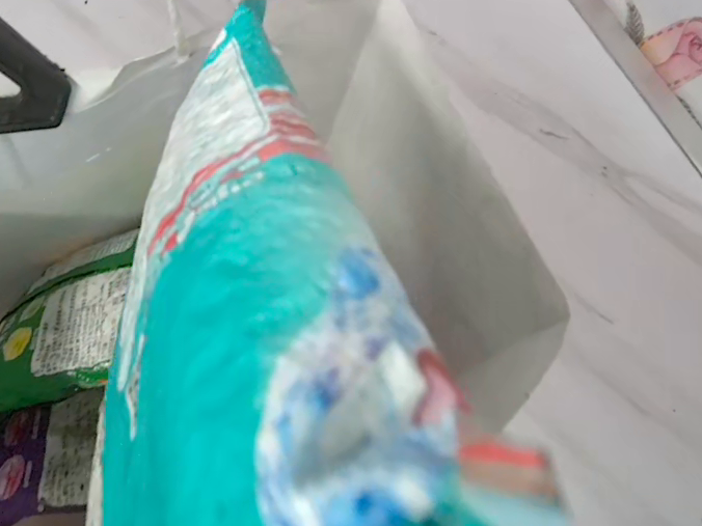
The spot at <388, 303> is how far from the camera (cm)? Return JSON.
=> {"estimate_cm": 7.8}
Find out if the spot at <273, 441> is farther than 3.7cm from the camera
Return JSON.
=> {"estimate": true}
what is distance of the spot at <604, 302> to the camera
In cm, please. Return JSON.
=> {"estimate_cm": 52.9}
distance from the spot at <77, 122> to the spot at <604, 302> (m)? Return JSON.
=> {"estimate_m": 0.407}
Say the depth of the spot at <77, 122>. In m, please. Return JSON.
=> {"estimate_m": 0.213}
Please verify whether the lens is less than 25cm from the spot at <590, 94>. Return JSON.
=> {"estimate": false}
